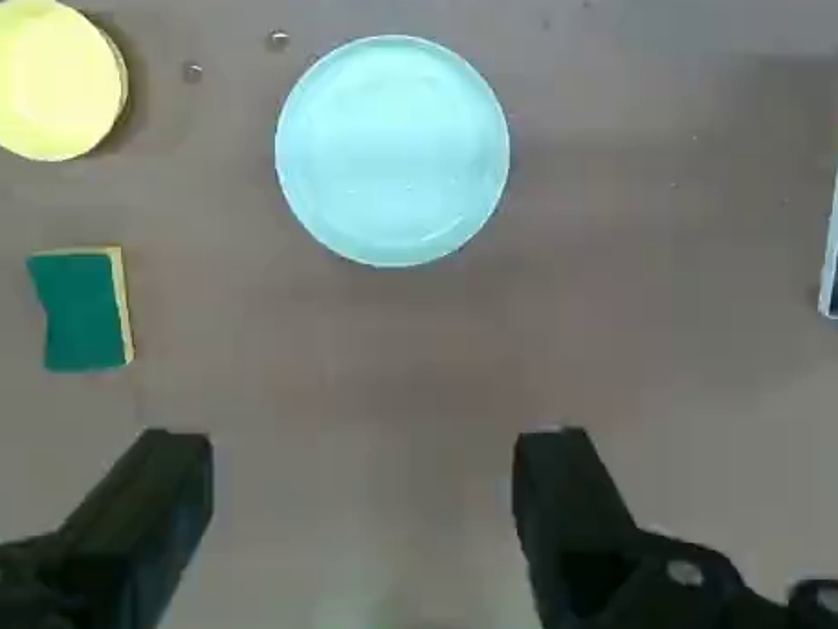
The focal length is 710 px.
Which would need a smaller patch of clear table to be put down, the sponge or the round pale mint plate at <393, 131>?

The sponge

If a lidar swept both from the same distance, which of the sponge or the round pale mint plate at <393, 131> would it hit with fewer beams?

The sponge

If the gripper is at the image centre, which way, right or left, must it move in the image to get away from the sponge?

Right

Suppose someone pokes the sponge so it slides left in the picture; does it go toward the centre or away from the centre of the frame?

Away from the centre

